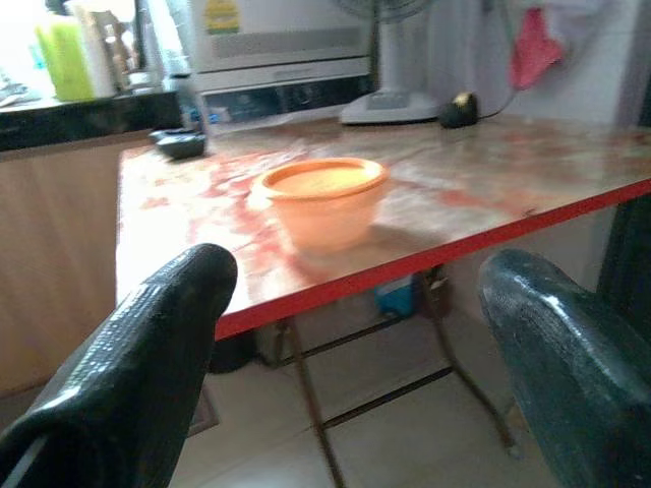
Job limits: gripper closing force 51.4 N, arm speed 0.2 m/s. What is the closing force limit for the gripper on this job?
51.4 N
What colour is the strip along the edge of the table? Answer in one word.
Red
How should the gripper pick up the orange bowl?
Grip it gently from both sides and keep it level in case there is something in it.
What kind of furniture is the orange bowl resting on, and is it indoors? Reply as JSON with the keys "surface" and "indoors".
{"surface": "table", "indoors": true}
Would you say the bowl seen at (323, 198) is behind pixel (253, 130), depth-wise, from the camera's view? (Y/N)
N
